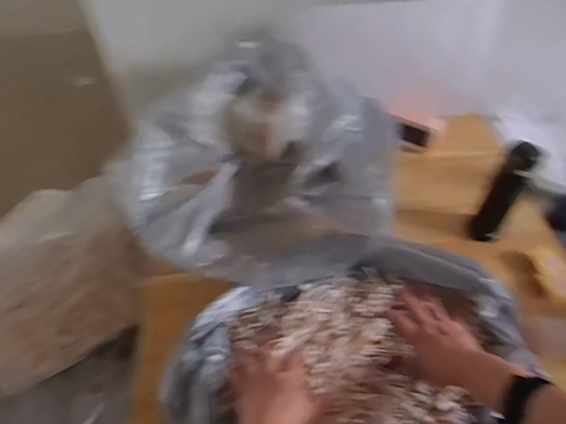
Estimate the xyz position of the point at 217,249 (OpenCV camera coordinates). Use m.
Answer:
(-0.109, 0.062, 0.732)

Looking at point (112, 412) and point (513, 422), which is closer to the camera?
point (513, 422)

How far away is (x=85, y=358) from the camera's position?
98.4cm

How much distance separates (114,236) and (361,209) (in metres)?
0.62

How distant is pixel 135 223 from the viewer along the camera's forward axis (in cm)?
71.4

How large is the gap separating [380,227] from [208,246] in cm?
28.5

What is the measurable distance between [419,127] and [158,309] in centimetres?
65.4

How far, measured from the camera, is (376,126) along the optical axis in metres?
0.94

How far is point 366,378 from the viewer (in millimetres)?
589

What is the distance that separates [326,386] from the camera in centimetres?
58.1

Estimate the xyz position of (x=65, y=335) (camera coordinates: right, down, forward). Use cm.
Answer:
(-47.3, 27.1, 97.5)

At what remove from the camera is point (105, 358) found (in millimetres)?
993

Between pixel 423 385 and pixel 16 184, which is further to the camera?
pixel 16 184

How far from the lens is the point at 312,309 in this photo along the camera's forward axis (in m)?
0.66

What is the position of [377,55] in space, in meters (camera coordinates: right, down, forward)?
(0.261, -0.434, 1.170)

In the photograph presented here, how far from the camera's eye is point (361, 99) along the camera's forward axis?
932 mm

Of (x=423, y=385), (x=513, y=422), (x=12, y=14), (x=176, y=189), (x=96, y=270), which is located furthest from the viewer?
(x=12, y=14)

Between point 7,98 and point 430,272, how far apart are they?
5.996 feet

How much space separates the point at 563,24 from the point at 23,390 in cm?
138.7

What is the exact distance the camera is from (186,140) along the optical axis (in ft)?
2.40

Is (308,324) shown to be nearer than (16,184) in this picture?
Yes

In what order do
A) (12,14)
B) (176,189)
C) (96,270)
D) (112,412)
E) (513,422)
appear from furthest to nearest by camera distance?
(12,14) → (96,270) → (112,412) → (176,189) → (513,422)

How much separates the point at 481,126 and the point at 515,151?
0.37 m
